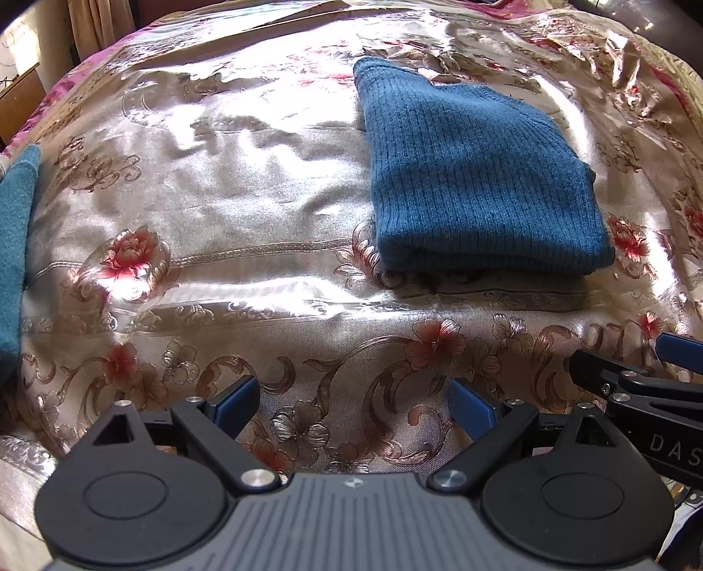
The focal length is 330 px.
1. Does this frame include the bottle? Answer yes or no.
no
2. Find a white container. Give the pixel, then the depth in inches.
not in view
